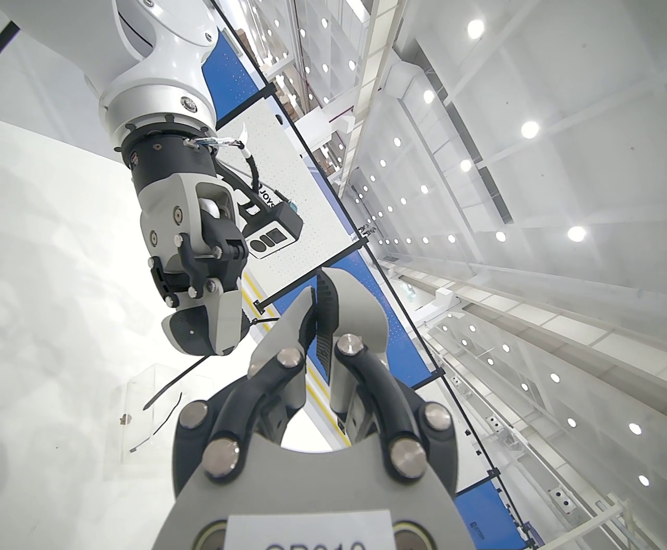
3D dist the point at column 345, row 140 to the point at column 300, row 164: 489 cm
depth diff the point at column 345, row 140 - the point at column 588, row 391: 248 cm
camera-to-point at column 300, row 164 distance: 168 cm
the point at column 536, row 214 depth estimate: 356 cm
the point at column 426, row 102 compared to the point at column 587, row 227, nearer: the point at column 587, row 227
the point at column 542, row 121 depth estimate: 277 cm
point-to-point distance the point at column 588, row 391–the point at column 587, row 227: 241 cm
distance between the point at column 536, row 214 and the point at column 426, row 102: 252 cm
